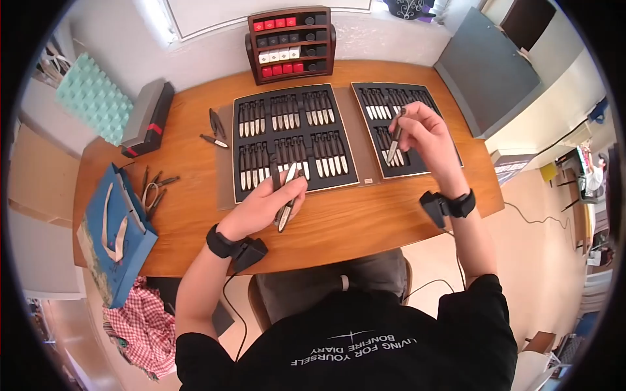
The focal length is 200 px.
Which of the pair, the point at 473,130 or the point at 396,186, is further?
the point at 473,130

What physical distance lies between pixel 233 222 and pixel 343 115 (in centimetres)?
30.1

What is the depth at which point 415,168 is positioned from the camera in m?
0.372

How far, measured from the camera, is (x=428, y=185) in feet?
1.247

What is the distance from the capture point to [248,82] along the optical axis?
43.8cm

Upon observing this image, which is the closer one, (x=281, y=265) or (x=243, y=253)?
(x=243, y=253)

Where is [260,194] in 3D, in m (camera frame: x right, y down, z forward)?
(-0.071, 0.000, 0.257)

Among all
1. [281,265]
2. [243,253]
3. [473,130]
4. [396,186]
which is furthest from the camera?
[473,130]

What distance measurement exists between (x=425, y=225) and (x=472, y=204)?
5.04 inches

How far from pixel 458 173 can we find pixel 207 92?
0.587 metres

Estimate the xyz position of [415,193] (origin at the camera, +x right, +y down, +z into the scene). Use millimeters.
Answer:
(203, -2, 372)

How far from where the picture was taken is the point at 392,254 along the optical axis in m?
0.518

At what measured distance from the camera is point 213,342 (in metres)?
0.242

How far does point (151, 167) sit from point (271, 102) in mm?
335

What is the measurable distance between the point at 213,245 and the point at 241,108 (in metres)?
0.290

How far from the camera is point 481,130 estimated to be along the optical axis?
1.311 ft

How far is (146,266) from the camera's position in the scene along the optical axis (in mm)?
317

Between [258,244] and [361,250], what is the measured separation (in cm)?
17.5

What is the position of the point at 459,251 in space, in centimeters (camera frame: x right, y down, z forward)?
(27.1, 10.7, 29.2)

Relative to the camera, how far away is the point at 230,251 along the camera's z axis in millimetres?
277

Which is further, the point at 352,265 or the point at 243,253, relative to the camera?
the point at 352,265

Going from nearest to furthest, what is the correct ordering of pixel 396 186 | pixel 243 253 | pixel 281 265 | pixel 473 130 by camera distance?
pixel 243 253, pixel 281 265, pixel 396 186, pixel 473 130

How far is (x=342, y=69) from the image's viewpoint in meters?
0.462
